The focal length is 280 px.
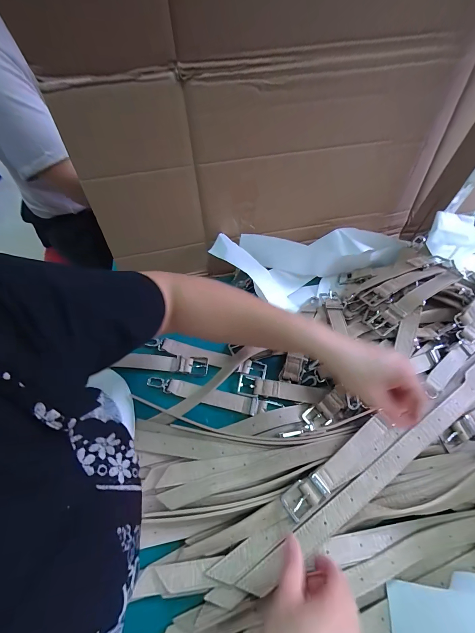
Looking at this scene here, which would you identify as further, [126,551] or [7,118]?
[7,118]

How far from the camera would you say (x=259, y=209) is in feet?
1.656

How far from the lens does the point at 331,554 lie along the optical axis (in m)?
0.301

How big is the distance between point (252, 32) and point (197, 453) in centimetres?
50.9

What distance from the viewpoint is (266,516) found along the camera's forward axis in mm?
322

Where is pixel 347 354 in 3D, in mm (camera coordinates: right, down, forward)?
(112, 39, 285)

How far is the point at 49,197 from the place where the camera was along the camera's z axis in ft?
2.437

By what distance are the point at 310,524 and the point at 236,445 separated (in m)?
0.118

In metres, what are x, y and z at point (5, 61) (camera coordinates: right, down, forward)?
(-0.427, -0.469, 0.514)

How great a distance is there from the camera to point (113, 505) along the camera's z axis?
23.1cm

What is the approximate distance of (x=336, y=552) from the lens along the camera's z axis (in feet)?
0.995

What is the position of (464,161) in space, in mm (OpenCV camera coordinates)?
(378, -258, 466)

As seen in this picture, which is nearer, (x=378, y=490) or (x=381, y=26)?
(x=378, y=490)

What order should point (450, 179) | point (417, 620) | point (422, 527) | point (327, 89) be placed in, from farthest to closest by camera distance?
point (450, 179) > point (327, 89) > point (422, 527) > point (417, 620)

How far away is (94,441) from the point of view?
0.232 metres

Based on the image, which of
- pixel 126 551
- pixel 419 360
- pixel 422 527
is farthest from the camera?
pixel 419 360

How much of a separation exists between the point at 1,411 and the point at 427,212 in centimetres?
68.8

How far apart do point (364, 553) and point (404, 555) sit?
4.7 cm

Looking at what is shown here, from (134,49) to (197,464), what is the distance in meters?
0.482

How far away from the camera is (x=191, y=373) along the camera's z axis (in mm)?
453

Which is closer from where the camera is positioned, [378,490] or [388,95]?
[378,490]

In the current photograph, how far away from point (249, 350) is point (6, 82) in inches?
26.50

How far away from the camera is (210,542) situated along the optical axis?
315mm
